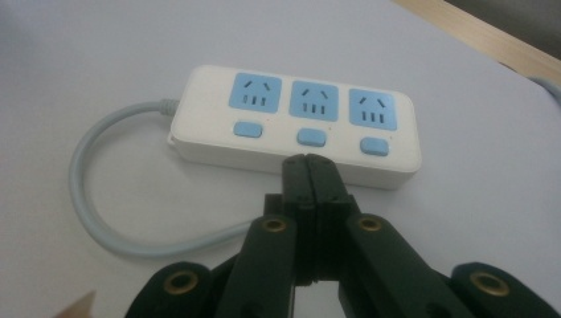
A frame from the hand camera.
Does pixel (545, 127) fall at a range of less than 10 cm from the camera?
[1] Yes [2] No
2
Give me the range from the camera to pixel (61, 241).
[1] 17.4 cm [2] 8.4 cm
1
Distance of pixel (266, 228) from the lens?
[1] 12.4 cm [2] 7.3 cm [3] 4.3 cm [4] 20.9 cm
2
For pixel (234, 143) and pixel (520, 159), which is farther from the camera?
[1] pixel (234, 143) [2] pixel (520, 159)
2
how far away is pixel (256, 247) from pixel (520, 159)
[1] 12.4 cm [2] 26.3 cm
2
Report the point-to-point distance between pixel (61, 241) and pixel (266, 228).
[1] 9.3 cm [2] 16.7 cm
2
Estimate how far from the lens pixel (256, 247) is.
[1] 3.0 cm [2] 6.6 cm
2
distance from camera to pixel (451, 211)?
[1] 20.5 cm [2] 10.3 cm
1
